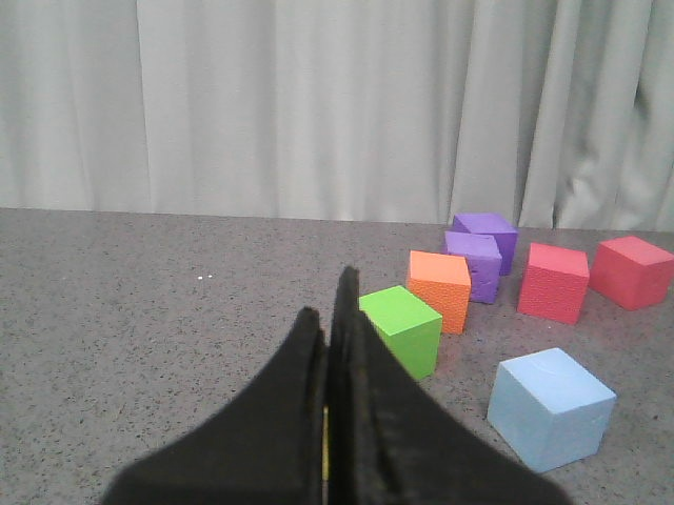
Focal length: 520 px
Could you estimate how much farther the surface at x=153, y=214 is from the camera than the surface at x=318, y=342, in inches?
26.0
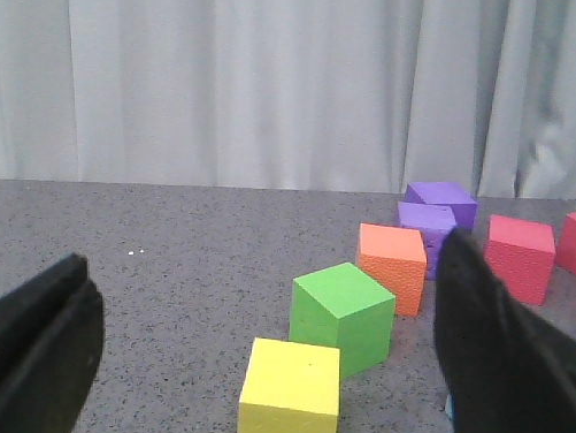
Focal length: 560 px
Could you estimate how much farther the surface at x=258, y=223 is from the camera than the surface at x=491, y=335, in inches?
23.7
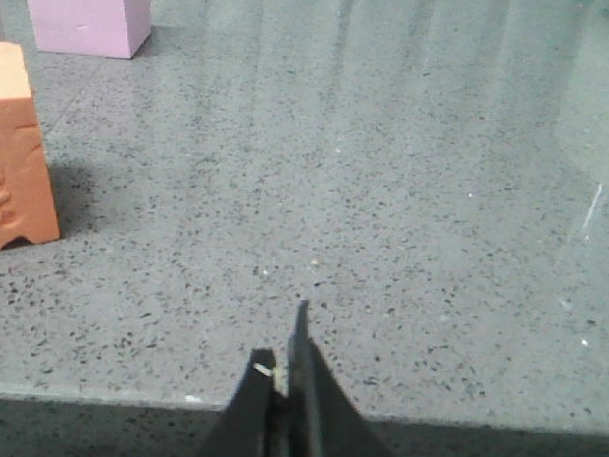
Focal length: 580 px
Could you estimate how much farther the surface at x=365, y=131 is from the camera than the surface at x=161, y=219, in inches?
3.4
